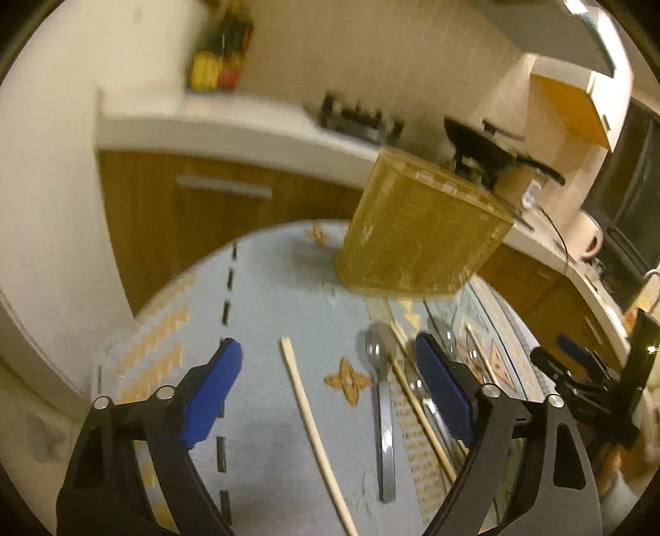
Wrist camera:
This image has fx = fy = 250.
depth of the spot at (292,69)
Its depth is about 61.2 centimetres.
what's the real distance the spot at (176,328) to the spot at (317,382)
Around 11.8 centimetres.
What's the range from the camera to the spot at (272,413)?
Depth: 14.9 centimetres.
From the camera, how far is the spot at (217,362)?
That's 8.2 centimetres.
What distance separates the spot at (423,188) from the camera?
The spot at (423,188) sits about 19.6 centimetres away.
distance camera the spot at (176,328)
Roughly 17.2 centimetres from the viewpoint.
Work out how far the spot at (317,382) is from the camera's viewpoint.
Roughly 17.4 centimetres.
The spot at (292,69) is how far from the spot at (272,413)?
approx 88.2 centimetres
